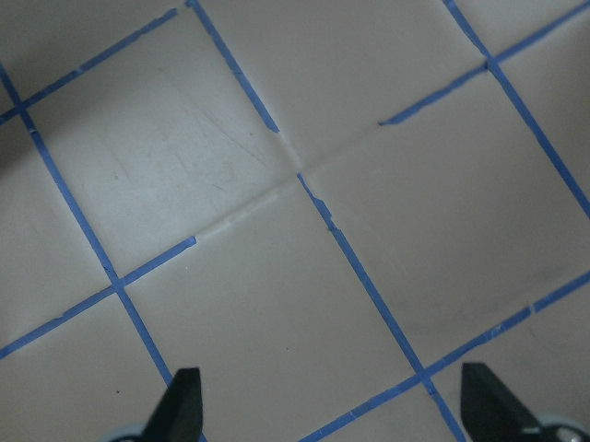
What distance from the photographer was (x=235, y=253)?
1.534ft

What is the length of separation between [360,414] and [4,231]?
1.474ft

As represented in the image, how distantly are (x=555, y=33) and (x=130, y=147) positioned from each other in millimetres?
486

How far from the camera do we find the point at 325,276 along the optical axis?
45.9 centimetres

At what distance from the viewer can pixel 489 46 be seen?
46.4 centimetres

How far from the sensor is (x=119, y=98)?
49.0 cm

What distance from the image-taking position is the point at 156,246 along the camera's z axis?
47.4cm

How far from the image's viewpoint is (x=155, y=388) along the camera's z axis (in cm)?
46.3

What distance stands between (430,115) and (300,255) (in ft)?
0.68

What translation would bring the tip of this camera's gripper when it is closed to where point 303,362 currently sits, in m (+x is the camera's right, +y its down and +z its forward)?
(-0.007, 0.094, 0.295)

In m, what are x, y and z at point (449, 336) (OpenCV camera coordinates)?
(0.156, 0.124, 0.446)

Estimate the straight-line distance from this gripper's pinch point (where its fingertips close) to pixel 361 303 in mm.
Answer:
301

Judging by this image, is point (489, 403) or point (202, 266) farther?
point (202, 266)

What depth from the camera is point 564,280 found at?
0.44m

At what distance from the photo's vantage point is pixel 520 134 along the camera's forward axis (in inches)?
17.93

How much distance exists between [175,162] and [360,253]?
23.0cm

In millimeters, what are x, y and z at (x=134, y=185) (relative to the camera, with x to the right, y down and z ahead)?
(-188, -37, 481)

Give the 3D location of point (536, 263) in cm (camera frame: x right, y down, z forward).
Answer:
(24.7, 4.8, 44.5)

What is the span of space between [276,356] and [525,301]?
26.9 centimetres

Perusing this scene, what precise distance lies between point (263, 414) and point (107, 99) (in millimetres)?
393

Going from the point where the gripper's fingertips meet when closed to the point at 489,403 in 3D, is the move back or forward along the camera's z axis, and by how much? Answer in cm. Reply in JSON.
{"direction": "back", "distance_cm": 3.7}

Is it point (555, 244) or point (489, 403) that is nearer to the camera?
point (489, 403)

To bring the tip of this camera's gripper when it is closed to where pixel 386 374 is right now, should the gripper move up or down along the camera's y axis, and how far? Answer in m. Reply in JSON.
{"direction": "down", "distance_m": 0.104}

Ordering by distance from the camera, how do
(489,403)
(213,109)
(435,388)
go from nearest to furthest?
(489,403)
(435,388)
(213,109)

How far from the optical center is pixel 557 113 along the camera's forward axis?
45.4 centimetres

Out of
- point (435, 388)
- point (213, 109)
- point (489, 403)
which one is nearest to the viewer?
point (489, 403)

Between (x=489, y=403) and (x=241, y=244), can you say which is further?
(x=241, y=244)
